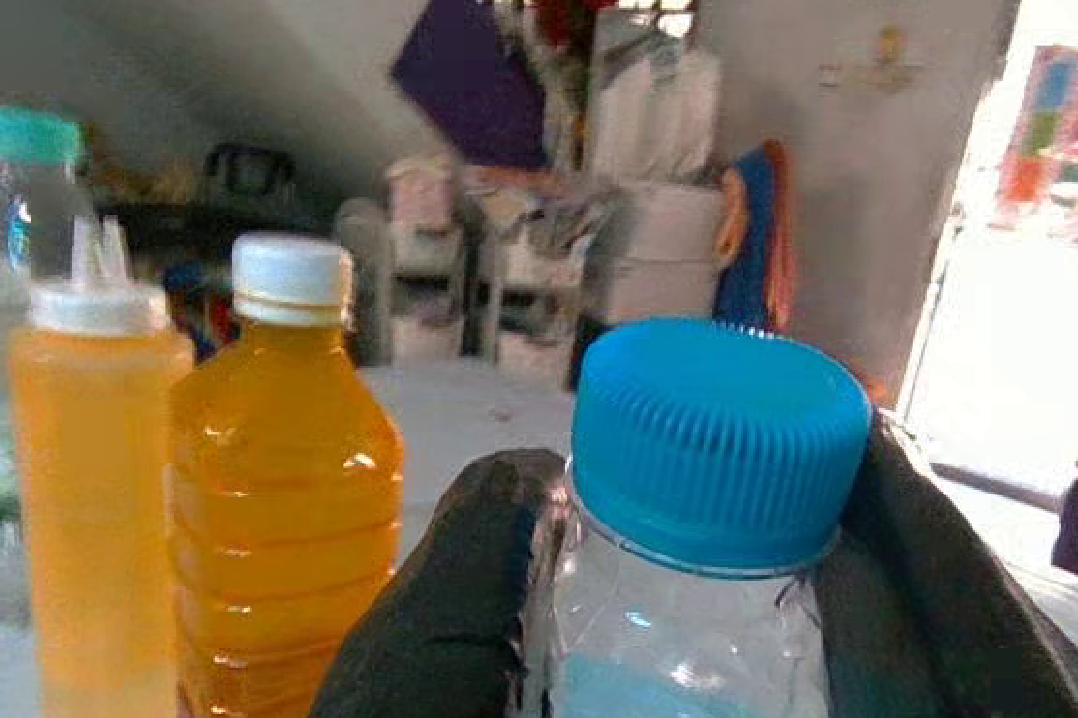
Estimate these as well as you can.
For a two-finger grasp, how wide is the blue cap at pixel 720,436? 0.028 m
